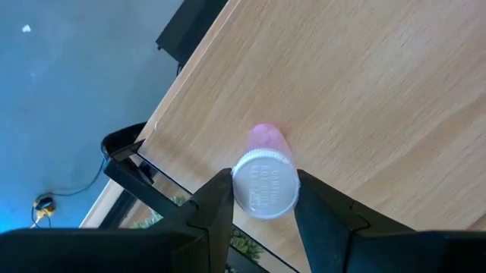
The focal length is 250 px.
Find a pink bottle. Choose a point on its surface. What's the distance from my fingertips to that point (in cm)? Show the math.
Where the fingertips would meet: at (267, 181), depth ~ 11.0 cm
Pink bottle: at (265, 171), depth ~ 9.1 cm
Ahead = object depth - fingertip depth = 9.1 - 11.0 = -1.9 cm
Right of the fingertips ~ -0.2 cm
Down from the fingertips ~ -0.7 cm
Distance = sqrt(ahead**2 + right**2 + down**2) = sqrt((-1.9)**2 + (-0.2)**2 + (-0.7)**2) = 2.0 cm
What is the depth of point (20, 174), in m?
1.177
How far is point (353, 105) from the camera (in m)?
0.140
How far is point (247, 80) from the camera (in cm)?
14.4
